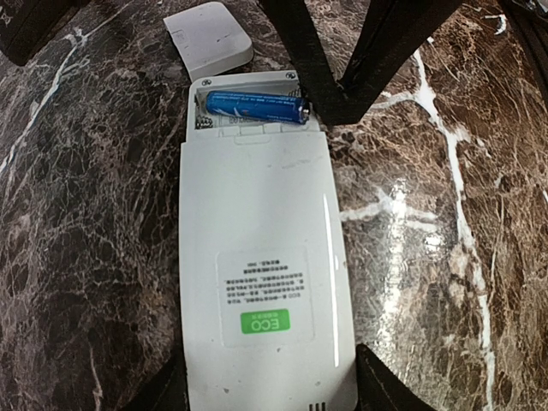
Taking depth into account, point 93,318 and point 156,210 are 0.05 meters apart.
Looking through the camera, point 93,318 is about 0.10 meters away.
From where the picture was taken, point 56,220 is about 0.11 meters away.
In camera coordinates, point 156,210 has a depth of 0.11 meters.
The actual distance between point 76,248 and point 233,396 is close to 0.09 meters.
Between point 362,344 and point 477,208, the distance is 0.08 meters.
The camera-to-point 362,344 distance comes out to 0.10 meters.
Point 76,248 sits 0.11 meters from the camera.
